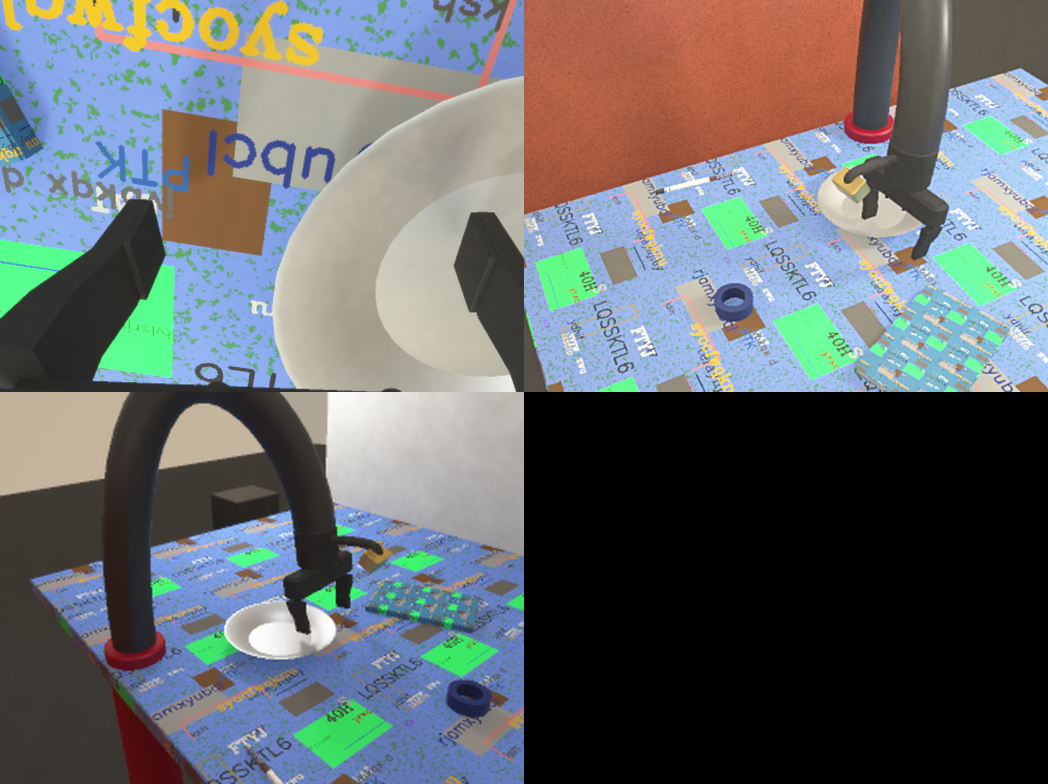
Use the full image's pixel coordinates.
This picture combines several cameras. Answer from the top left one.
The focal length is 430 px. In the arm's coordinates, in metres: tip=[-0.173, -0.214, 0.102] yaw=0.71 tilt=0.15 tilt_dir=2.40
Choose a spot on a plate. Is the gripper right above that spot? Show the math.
Plate: pixel (415, 207)
Spot straight below the gripper: (312, 208)
Offset right in the picture ≈ 0.035 m
Offset up in the picture ≈ 0.005 m
Picture right, in the arm's axes = (cos(yaw), sin(yaw)) = (cos(0.71), sin(0.71)) = (0.758, 0.652)
Picture up, in the arm's axes = (-sin(yaw), cos(yaw)) = (-0.652, 0.758)
Move = offset right × picture right + offset up × picture up = 0.035 × (0.758, 0.652) + 0.005 × (-0.652, 0.758) = (0.023, 0.027) m
Goal = tip + move = (-0.173, -0.214) + (0.023, 0.027) = (-0.150, -0.187) m
Length of the move = √(0.023² + 0.027²) = 0.035 m
Lined up (within 0.02 m)? 0.035 ≥ 0.02, so no
